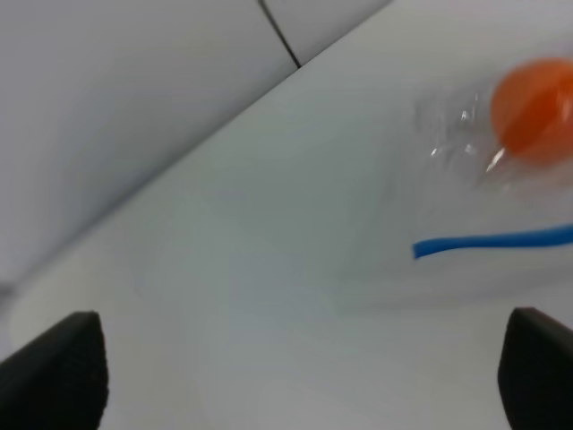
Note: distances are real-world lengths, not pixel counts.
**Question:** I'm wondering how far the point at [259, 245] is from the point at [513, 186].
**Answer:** 22.9 cm

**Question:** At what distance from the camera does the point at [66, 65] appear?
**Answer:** 48.0 cm

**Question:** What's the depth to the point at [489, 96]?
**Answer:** 46.8 cm

